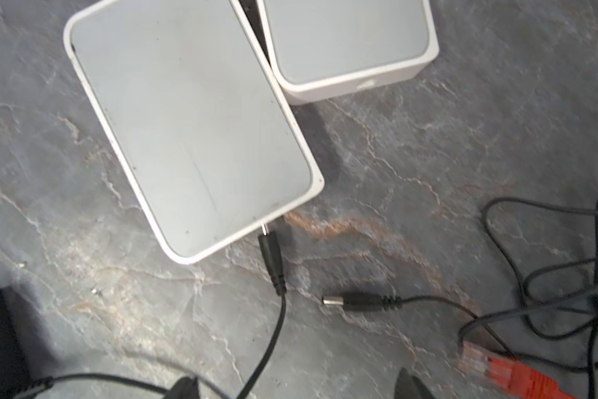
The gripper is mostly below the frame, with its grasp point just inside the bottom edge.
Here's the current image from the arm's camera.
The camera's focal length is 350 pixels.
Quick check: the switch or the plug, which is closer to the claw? plug
